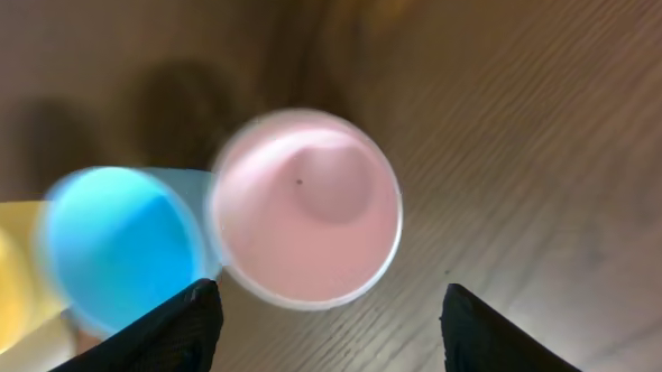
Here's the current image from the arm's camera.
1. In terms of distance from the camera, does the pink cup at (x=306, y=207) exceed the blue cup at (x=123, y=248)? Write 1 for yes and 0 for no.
1
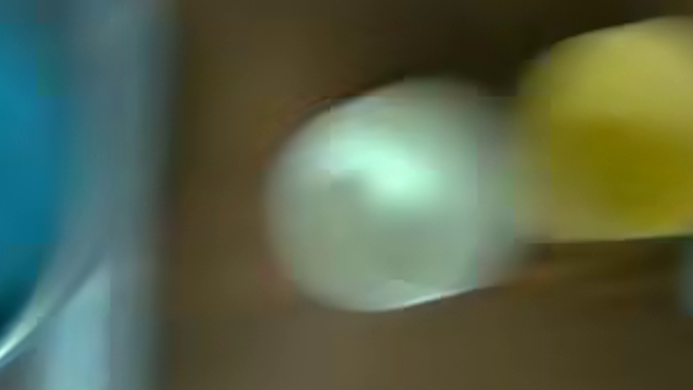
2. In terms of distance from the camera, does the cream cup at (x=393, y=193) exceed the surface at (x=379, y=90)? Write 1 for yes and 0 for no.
0
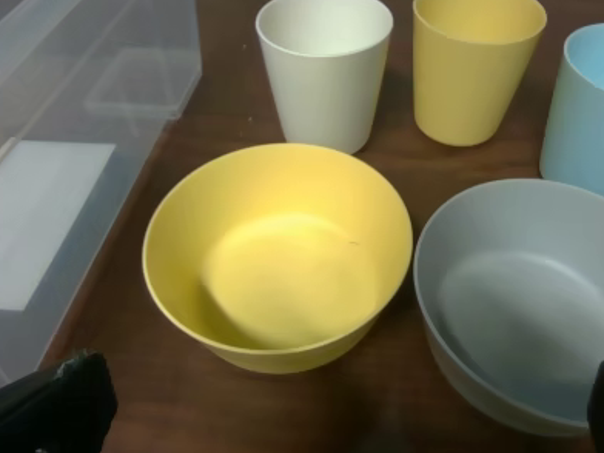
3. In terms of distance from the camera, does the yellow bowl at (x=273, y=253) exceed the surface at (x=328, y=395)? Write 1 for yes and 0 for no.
1
